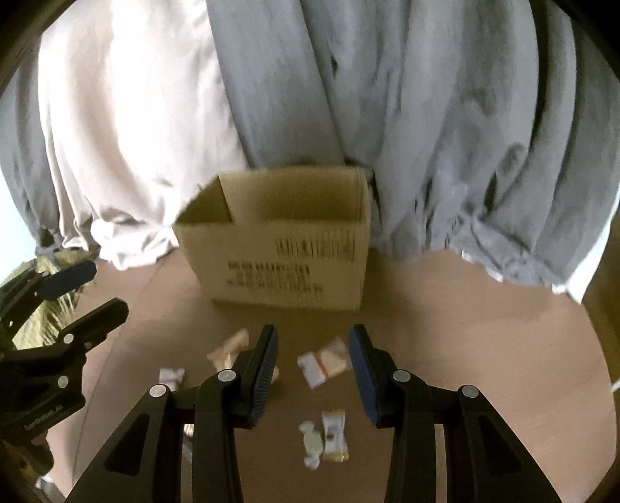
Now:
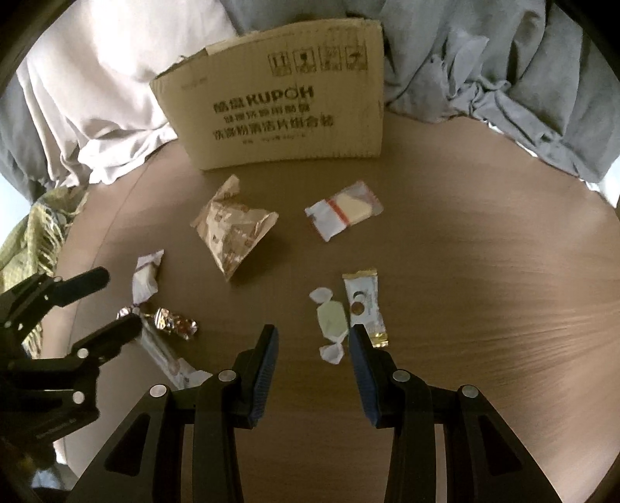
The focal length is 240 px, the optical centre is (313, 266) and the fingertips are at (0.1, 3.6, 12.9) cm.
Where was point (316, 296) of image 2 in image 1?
[302, 427]
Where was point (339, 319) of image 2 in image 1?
[317, 443]
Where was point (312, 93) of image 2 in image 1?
[309, 271]
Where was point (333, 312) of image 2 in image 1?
[314, 438]
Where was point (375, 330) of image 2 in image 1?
[340, 449]
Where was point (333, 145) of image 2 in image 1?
[322, 303]
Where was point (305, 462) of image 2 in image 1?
out of view
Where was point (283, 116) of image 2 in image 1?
[284, 281]
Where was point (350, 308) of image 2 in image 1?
[325, 437]
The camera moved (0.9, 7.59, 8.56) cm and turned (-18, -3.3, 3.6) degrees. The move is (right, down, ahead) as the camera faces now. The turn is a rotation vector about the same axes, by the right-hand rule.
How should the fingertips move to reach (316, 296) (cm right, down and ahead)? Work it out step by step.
In image 1: (302, 427)
Lens distortion: too large to triangulate
Depth ≈ 16.7 cm
Right of the camera = (x - centre x) * depth / focal length = (316 - 313) * 16.7 / 240 = 0.2 cm
Down from the camera = (y - centre y) * depth / focal length = (296 - 266) * 16.7 / 240 = 2.1 cm
From the fingertips = (right, down, depth) - fingertips = (0.2, 2.1, 16.7) - (0.1, 3.6, 12.9) = (0.1, -1.5, 3.8) cm
Between the fingers? no
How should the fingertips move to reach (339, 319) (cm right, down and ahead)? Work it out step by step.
In image 1: (317, 443)
Lens distortion: too large to triangulate
Depth ≈ 15.7 cm
Right of the camera ≈ 1.8 cm
Down from the camera ≈ 3.6 cm
From the fingertips = (right, down, depth) - fingertips = (1.8, 3.6, 15.7) - (0.1, 3.6, 12.9) = (1.7, 0.0, 2.8) cm
Between the fingers? no
